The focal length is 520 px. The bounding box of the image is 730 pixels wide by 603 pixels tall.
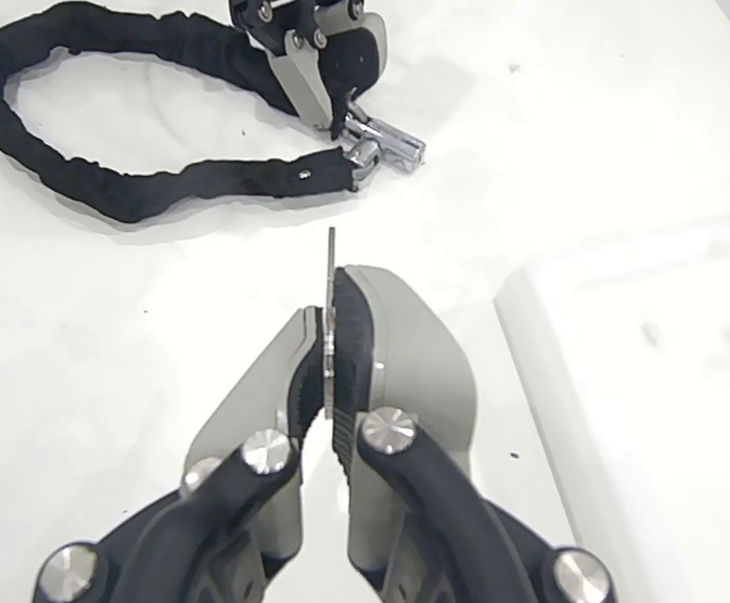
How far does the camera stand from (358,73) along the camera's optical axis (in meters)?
0.303

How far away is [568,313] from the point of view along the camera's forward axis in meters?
0.231

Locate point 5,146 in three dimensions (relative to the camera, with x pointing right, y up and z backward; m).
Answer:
(-0.201, 0.086, -0.275)

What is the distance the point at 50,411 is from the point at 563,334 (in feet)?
0.779

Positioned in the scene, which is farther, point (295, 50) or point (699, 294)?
point (295, 50)

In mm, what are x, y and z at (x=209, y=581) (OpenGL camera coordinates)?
(-22, -39, -69)

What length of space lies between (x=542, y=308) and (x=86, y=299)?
22.5 cm

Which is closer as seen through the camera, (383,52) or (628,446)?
(628,446)

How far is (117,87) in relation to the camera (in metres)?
0.325

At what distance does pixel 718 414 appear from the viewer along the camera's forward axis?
0.223 metres

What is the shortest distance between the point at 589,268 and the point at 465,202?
0.292ft

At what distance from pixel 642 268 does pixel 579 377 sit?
0.068m

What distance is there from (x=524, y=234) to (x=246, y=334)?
16.3 cm

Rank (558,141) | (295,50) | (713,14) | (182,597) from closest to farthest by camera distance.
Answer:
1. (182,597)
2. (295,50)
3. (558,141)
4. (713,14)

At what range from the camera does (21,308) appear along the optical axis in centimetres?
25.7

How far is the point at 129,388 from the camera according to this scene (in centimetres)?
24.4

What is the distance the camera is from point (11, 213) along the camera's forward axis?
28.1cm

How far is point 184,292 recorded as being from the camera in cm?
26.8

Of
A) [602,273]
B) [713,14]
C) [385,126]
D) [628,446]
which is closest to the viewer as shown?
[628,446]

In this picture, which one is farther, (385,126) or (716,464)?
(385,126)

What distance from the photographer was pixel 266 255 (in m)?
0.280

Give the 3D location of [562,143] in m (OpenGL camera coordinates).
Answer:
(0.120, 0.098, -0.328)

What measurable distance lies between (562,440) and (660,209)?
16.7cm
